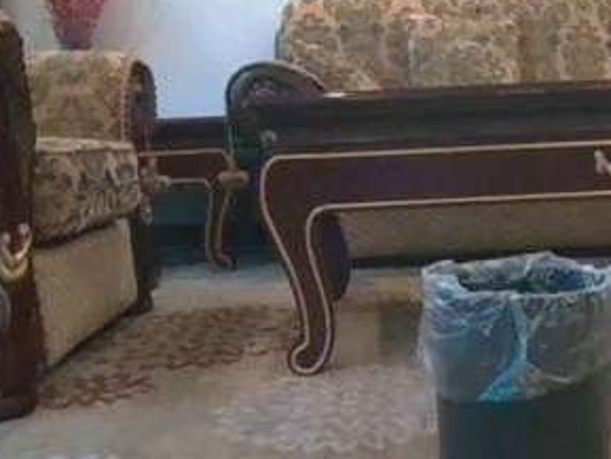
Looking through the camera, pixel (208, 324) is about 2.10 m away.
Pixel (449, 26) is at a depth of 3.13 m.
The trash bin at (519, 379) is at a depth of 0.88 m.
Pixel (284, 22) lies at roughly 3.33 m from the camera.
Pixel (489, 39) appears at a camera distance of 3.12 m.
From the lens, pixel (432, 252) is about 2.66 m away.
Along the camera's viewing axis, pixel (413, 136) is 1.52 m out.
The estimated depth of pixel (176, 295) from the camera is 2.52 m.
